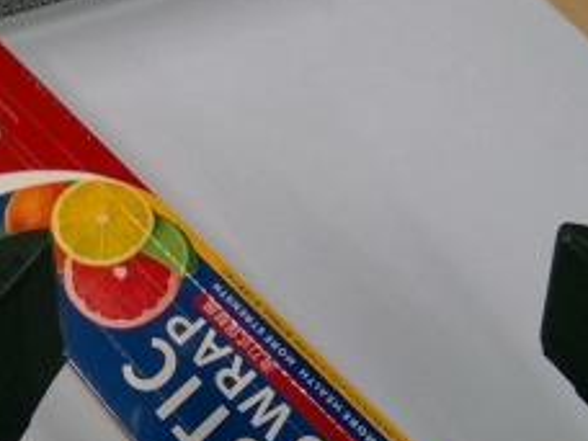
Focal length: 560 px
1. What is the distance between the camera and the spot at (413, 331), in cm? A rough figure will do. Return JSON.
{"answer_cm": 22}
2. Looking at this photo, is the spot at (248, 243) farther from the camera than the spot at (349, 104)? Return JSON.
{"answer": false}
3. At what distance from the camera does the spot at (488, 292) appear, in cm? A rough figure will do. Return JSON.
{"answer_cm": 23}
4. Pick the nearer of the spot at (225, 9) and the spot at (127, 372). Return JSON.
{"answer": "spot at (127, 372)"}
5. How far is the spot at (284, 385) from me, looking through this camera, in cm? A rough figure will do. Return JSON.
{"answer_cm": 15}
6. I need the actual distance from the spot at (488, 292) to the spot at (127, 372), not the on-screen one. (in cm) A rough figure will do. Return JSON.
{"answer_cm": 15}
